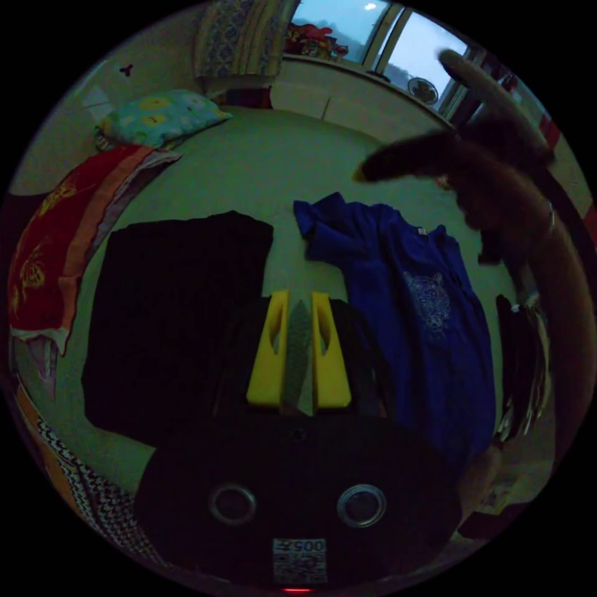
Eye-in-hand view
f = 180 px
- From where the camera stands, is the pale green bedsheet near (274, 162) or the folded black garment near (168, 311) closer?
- The folded black garment is in front.
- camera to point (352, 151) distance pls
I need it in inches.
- 31 in from the camera.
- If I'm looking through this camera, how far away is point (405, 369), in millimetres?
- 324 mm, roughly.
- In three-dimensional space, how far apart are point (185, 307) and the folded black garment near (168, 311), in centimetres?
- I get 4 cm.
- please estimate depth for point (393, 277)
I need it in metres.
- Somewhere near 0.40 m.
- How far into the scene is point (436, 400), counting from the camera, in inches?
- Around 12 in.
